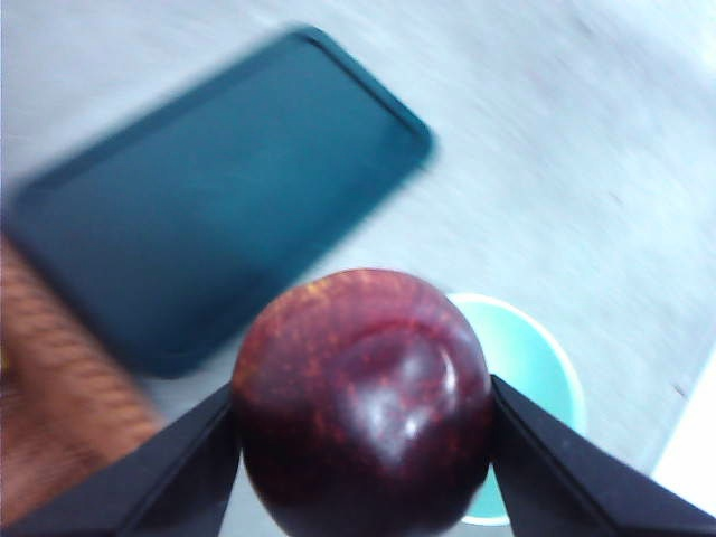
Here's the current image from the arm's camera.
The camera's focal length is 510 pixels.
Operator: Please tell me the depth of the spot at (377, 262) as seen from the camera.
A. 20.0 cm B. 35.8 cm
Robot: B
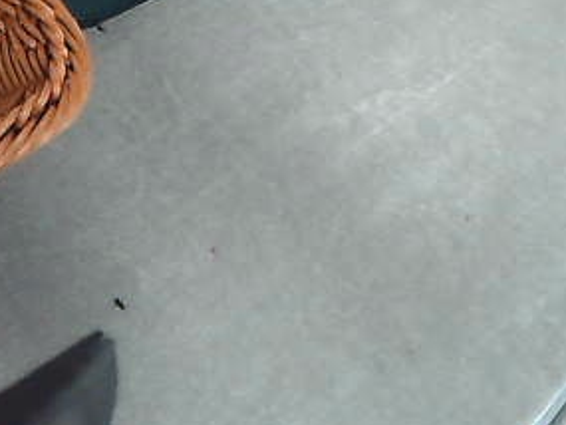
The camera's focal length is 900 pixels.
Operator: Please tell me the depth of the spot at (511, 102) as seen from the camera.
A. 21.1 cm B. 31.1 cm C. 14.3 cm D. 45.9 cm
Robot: D
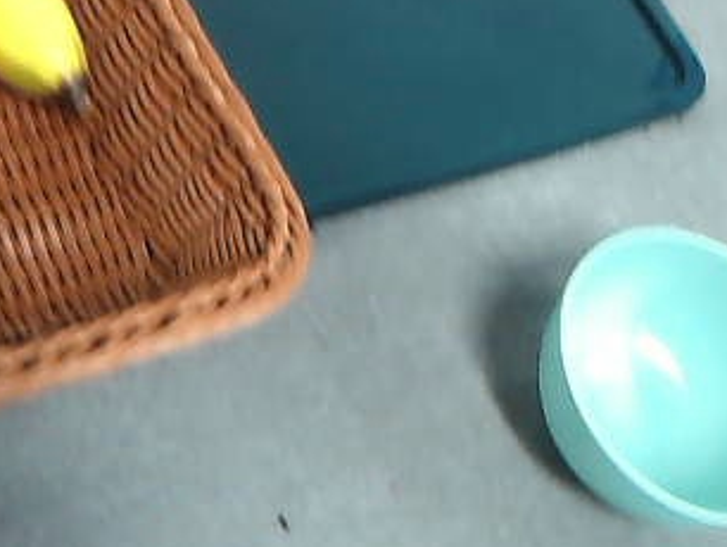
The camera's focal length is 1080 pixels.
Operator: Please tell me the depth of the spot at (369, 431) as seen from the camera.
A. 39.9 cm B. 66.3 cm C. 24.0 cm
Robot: A
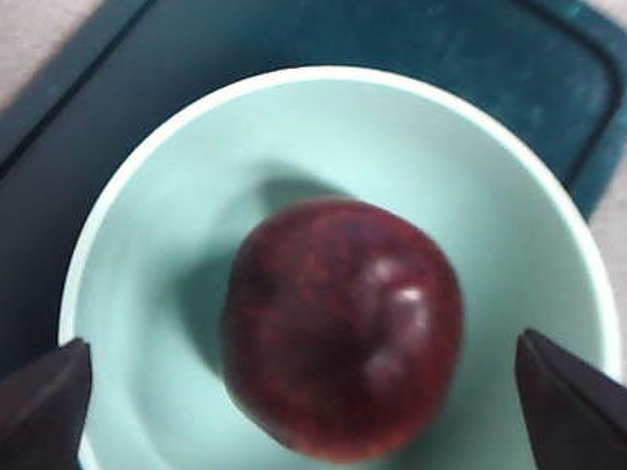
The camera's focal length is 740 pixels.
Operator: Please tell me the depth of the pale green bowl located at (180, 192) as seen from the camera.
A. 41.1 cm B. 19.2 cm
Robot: B
